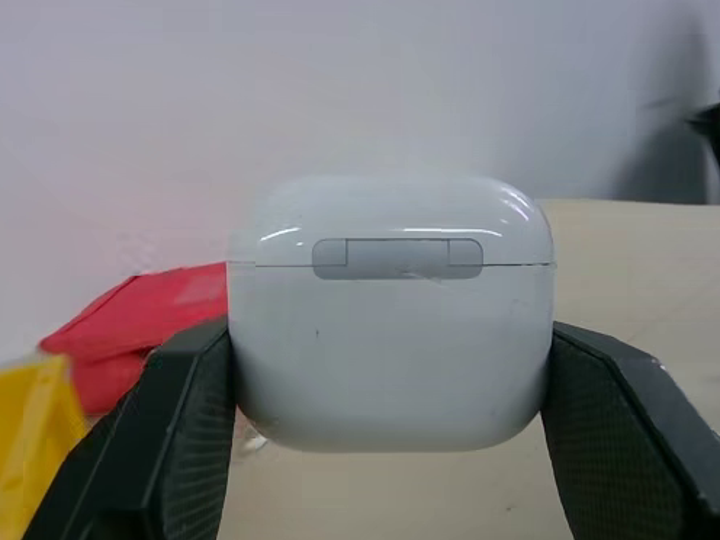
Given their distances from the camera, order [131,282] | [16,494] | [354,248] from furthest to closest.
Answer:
[131,282] → [16,494] → [354,248]

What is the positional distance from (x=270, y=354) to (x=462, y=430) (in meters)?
0.032

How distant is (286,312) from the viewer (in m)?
0.086

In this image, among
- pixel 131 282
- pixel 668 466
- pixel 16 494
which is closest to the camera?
pixel 668 466

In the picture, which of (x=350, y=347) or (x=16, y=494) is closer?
(x=350, y=347)

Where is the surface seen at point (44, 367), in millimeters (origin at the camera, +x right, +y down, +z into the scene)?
(-166, 52, 291)

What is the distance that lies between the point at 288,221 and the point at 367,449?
0.127ft

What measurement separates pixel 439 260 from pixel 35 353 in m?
0.558

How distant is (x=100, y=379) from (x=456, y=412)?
38.6 cm

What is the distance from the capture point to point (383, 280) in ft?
0.280

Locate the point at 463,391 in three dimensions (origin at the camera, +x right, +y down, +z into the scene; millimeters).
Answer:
(16, 19, 87)

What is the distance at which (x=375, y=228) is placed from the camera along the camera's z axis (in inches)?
3.23

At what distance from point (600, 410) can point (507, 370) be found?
15 millimetres

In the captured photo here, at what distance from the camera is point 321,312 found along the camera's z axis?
8.6 centimetres

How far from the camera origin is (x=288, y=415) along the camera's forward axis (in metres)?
0.088

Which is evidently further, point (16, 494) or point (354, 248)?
point (16, 494)

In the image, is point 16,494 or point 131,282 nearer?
point 16,494

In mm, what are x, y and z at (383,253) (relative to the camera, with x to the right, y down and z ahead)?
(3, -2, 84)

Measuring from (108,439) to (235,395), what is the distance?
0.100 ft

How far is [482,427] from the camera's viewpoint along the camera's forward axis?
0.088 meters

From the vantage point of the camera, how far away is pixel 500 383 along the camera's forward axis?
87 mm

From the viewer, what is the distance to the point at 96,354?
40.8 cm

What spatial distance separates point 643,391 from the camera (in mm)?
70
